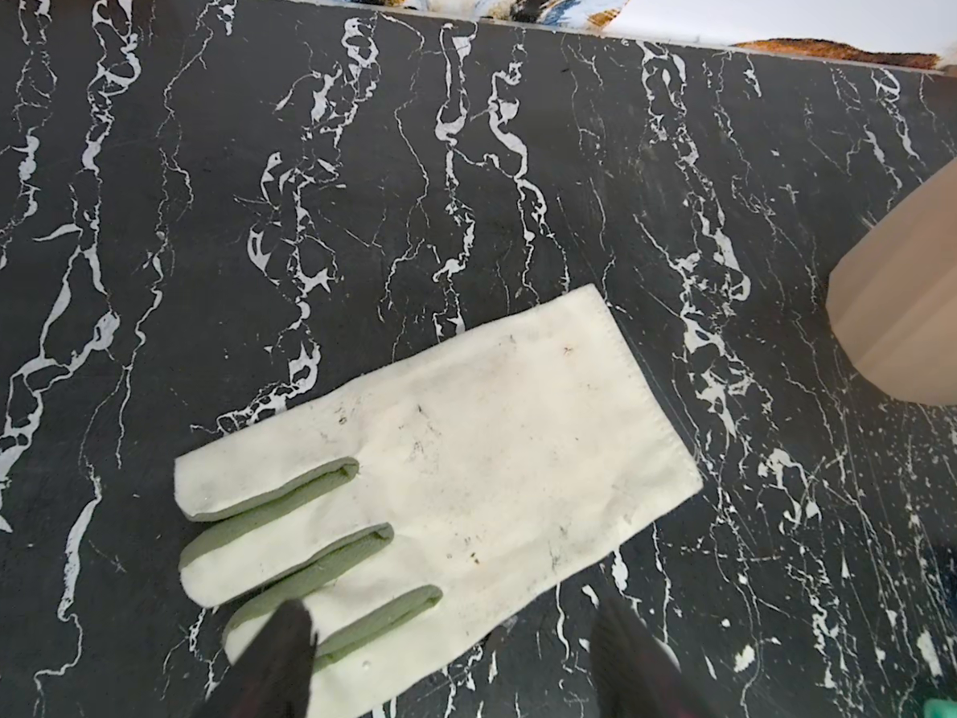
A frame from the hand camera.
Q: If you tore the picture into two strips with a vertical tear separating the glove from the flowerpot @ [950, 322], which strip would the glove be on, the right or left strip?
a: left
b: right
A: a
Q: From the camera's spot, on which side of the glove should I tell someone to look for the flowerpot, right or left?
a: right
b: left
A: a
Q: If you rotated this photo by 180 degrees, would the flowerpot be the lower of the two, compared with the glove?
a: yes
b: no
A: a
Q: Viewing this photo on a small screen that starts at the top and scrolls down, which of the glove or the flowerpot comes into view last?
a: the glove
b: the flowerpot
A: a
